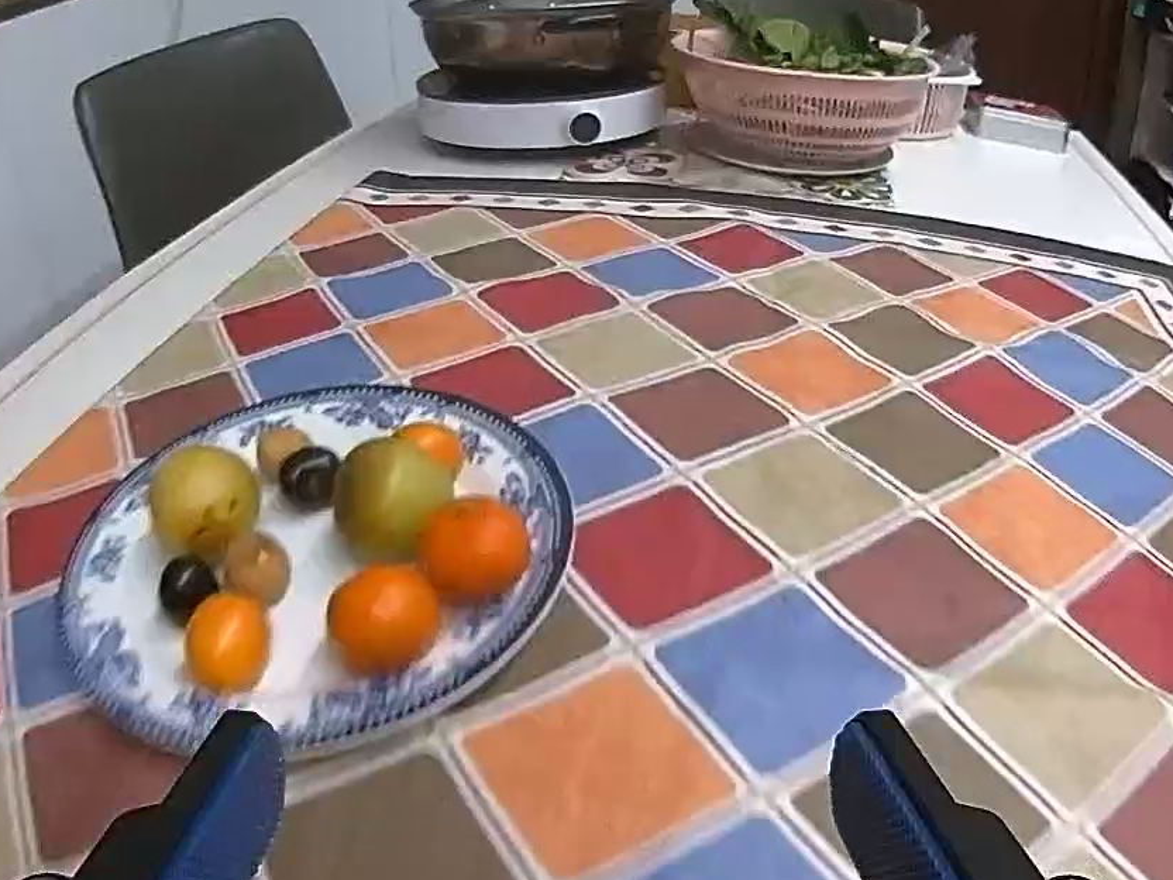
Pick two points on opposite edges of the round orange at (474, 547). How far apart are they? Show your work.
Real size ≈ 3.8 cm
Edge pixels: (441, 506), (507, 588)
Size in pixels = √((507 − 441)² + (588 − 506)²) = 105 px
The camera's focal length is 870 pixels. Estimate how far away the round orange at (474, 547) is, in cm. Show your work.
Distance = focal length × real size ÷ size in pixels = 870 × 3.8 ÷ 105 = 31.5 cm
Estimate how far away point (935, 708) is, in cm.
27.7
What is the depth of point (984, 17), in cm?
184.3
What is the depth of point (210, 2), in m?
1.22
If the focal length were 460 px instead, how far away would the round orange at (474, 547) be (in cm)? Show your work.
Distance = focal length × real size ÷ size in pixels = 460 × 3.8 ÷ 105 = 16.6 cm
